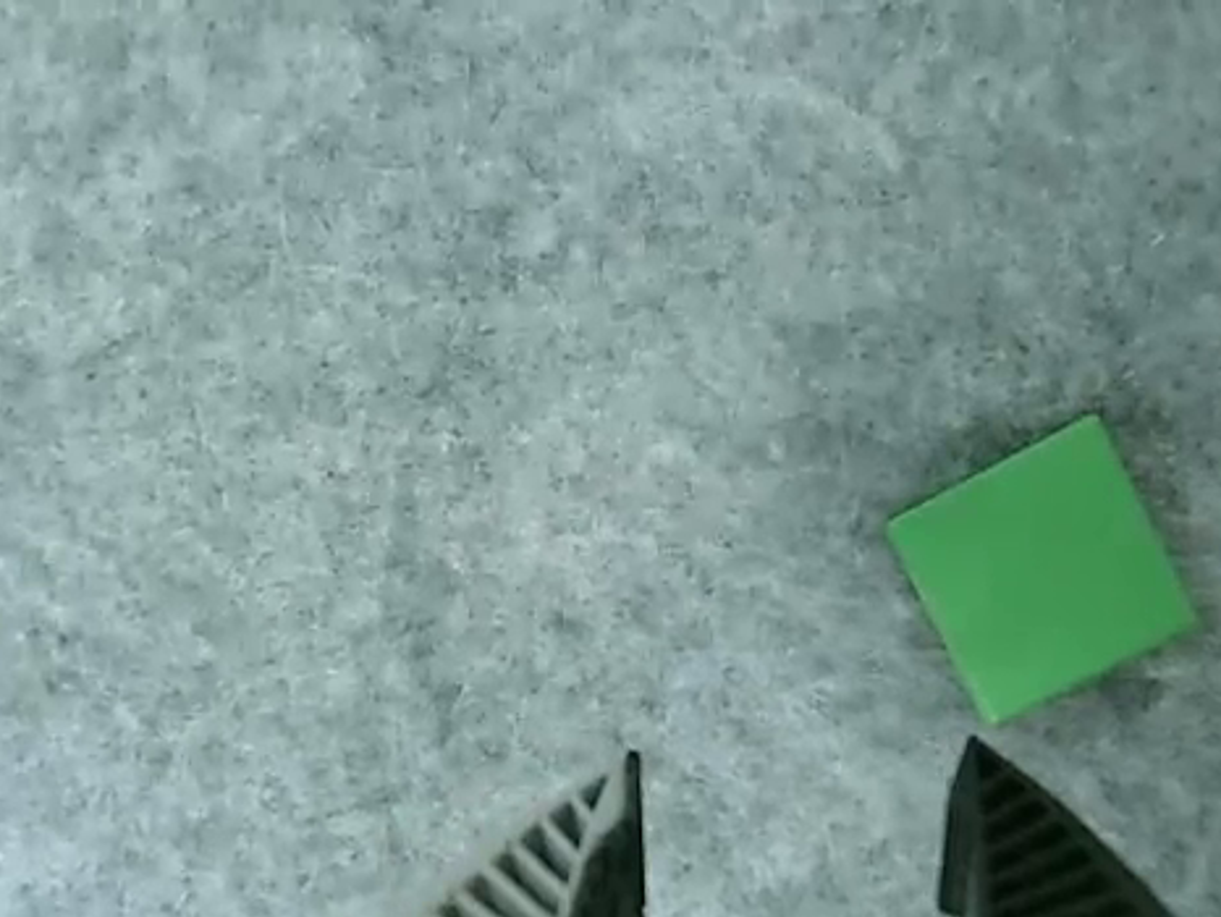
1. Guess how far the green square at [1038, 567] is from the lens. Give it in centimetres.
It's about 17.9 centimetres away.
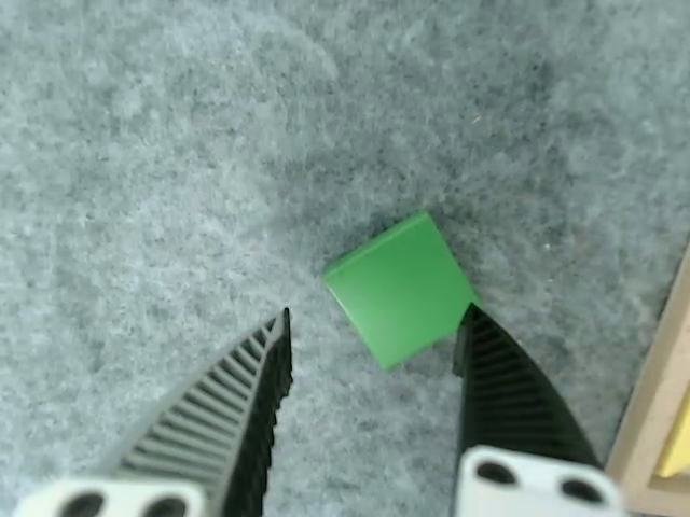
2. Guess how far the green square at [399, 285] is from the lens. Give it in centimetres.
It's about 14.0 centimetres away.
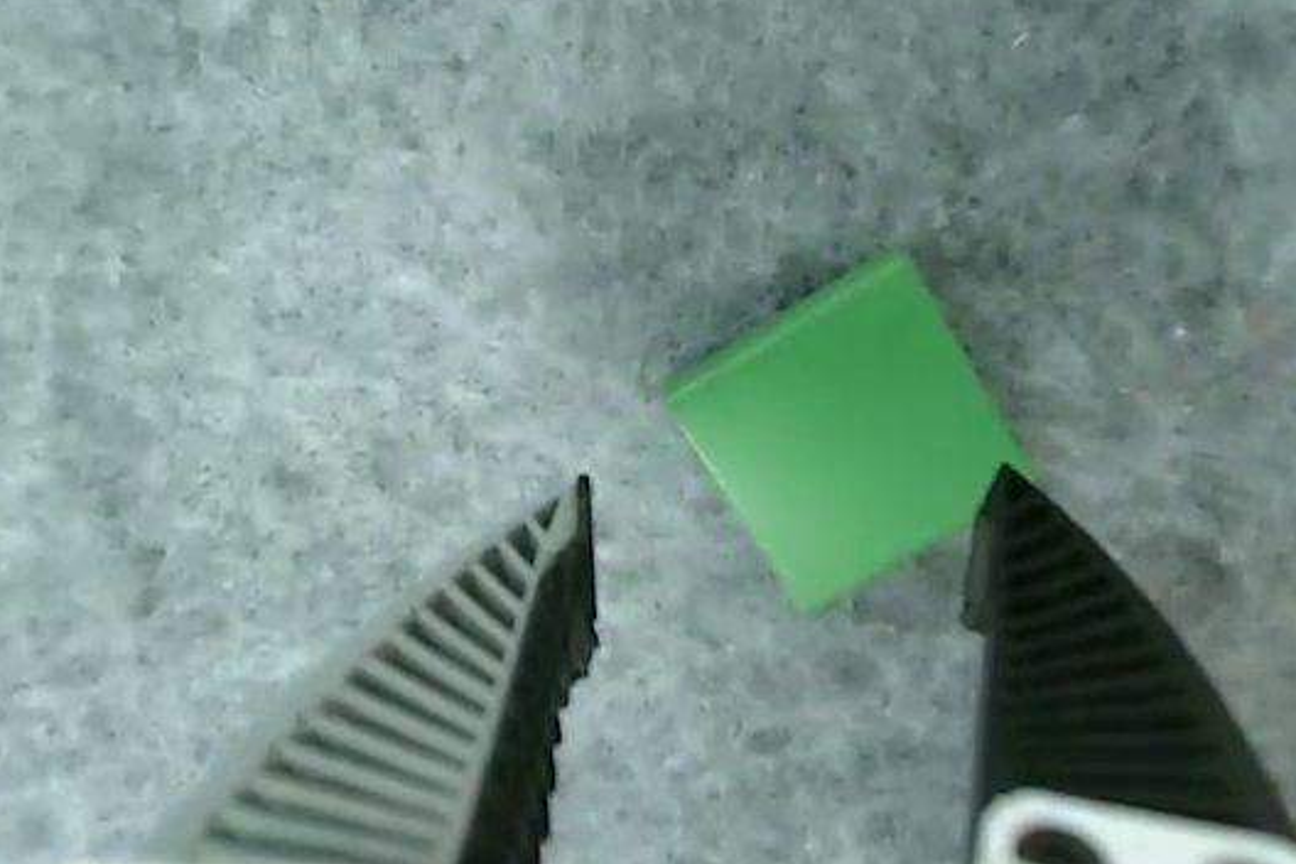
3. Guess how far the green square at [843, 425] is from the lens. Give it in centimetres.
It's about 14.0 centimetres away.
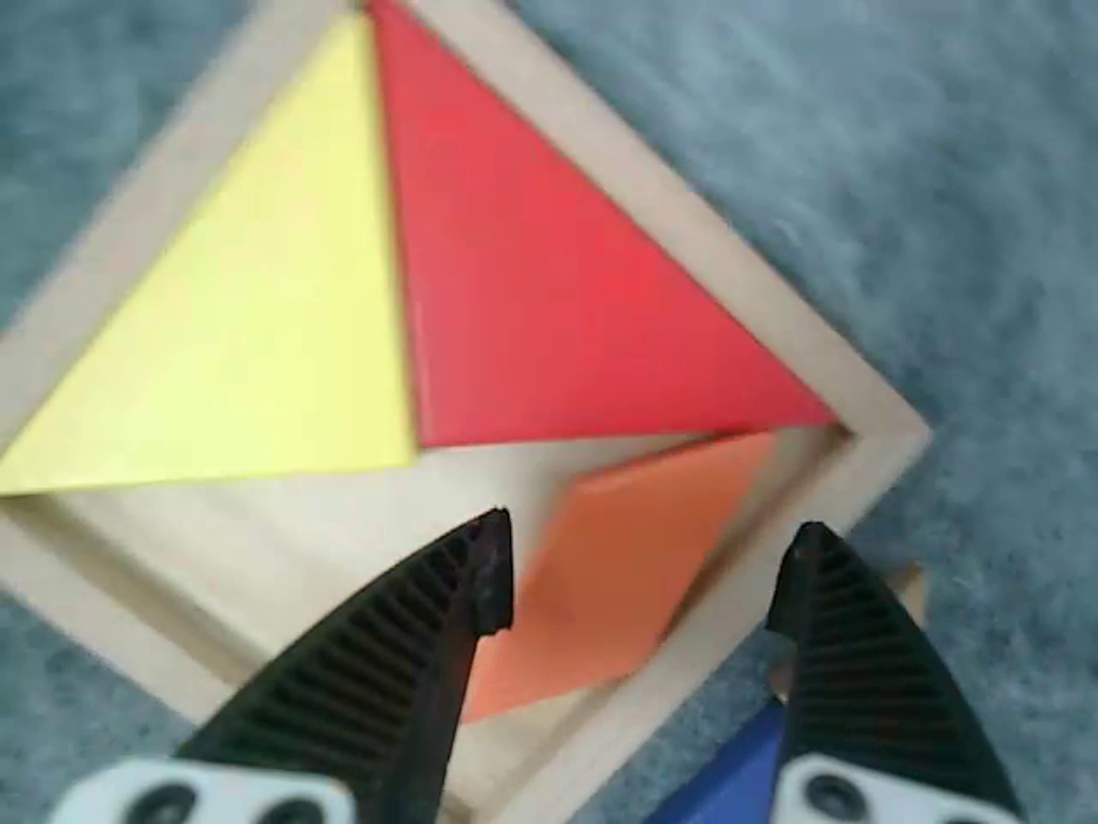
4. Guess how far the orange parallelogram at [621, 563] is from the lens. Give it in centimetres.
It's about 13.1 centimetres away.
